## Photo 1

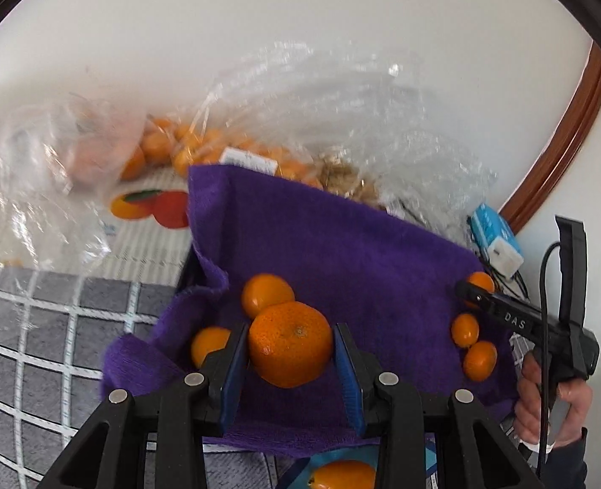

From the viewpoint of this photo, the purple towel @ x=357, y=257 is 10 inches away.
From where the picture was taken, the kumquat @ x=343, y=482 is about 4 inches away.
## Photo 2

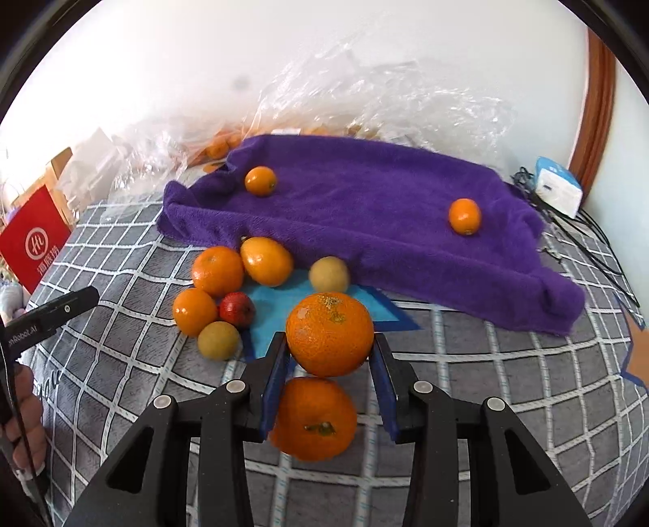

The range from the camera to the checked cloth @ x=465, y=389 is 5 inches.
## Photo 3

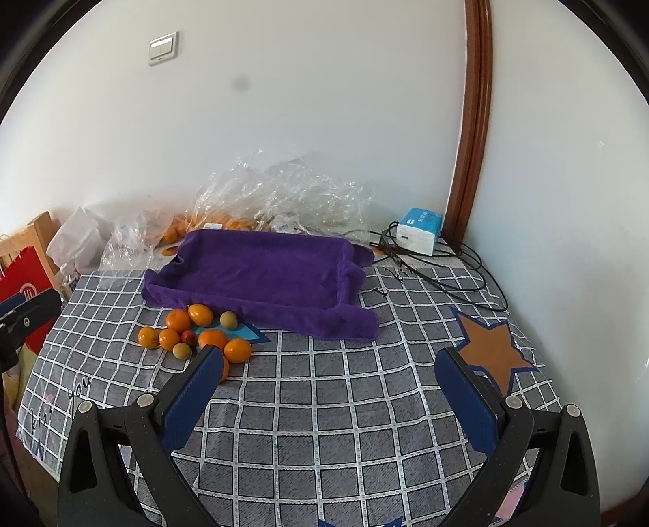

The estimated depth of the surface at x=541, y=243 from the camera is 14 inches.
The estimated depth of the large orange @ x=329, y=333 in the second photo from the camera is 4 inches.
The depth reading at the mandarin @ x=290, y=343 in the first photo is 4 inches.
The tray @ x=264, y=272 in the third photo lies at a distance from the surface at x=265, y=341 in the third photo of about 6 inches.
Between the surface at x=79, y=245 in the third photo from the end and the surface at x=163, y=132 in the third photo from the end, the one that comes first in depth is the surface at x=79, y=245 in the third photo from the end.
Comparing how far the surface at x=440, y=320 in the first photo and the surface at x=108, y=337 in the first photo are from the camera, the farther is the surface at x=440, y=320 in the first photo.
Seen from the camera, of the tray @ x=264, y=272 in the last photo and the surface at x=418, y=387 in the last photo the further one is the tray @ x=264, y=272 in the last photo.
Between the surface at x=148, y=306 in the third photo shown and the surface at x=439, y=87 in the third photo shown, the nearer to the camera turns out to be the surface at x=148, y=306 in the third photo shown.
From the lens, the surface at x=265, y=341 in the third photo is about 13 inches away.
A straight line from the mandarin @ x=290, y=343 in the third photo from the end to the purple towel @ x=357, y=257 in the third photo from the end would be 6 inches long.
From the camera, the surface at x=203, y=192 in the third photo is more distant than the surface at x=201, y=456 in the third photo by 14 inches.
